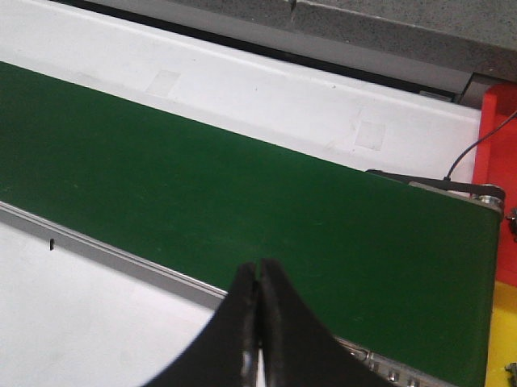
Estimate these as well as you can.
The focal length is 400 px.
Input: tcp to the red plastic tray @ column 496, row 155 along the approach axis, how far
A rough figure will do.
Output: 0.34 meters
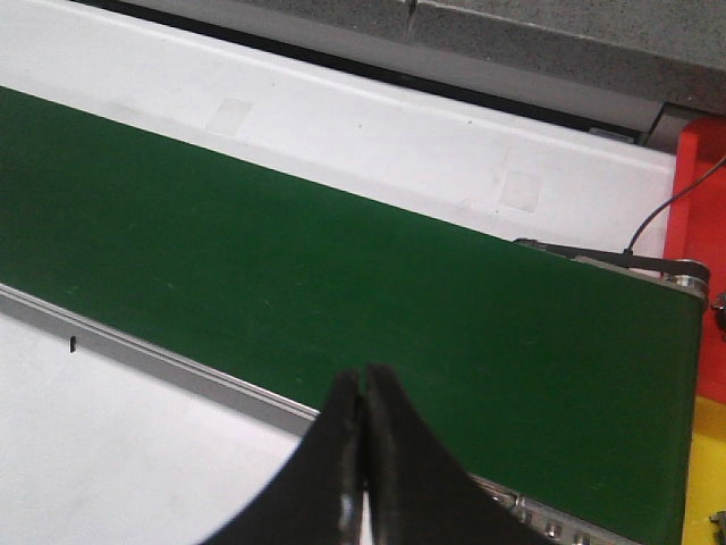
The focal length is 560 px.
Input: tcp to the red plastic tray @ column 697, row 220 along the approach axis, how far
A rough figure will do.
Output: 0.33 meters
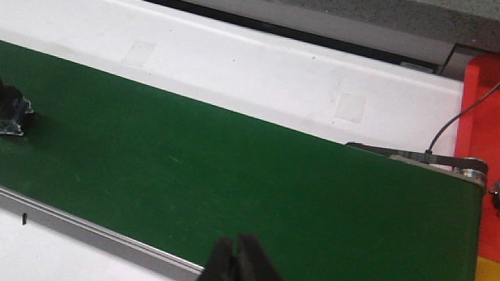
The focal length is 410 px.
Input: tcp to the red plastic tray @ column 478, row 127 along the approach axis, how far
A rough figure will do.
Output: 0.34 meters
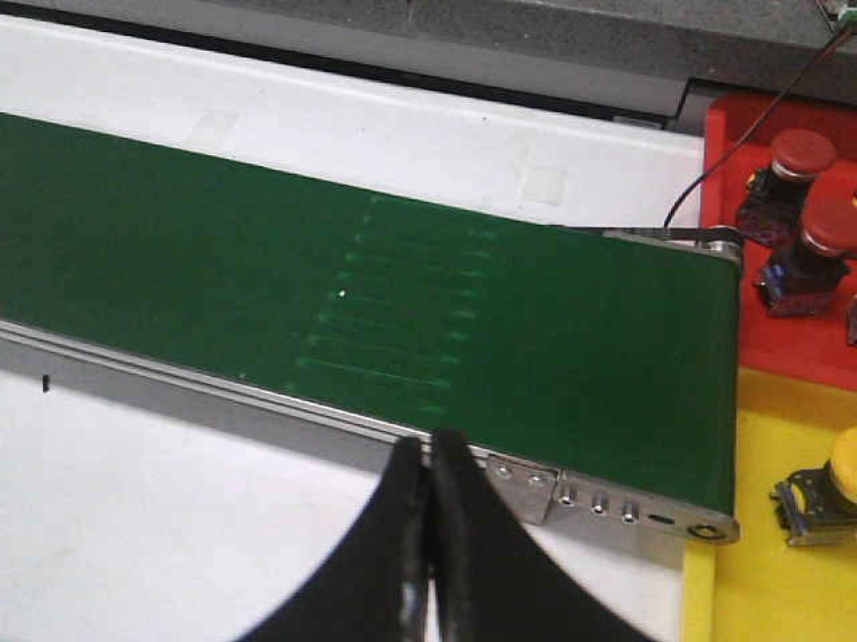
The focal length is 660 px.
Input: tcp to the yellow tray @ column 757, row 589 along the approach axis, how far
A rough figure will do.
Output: 0.17 meters
